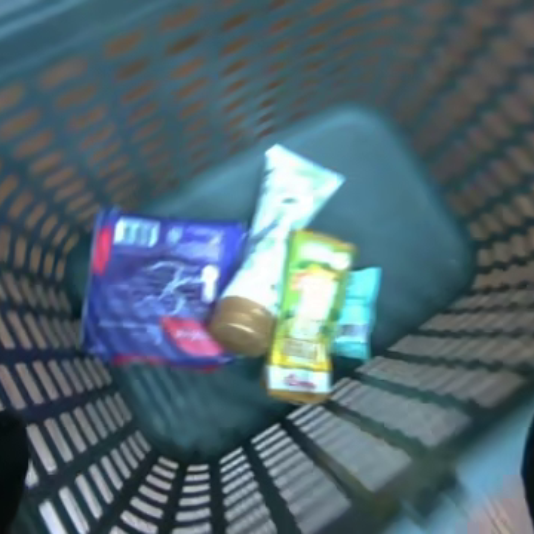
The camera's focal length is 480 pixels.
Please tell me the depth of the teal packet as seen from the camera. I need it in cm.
42.3 centimetres

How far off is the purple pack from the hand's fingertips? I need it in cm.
30.5 centimetres

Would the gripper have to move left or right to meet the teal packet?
right

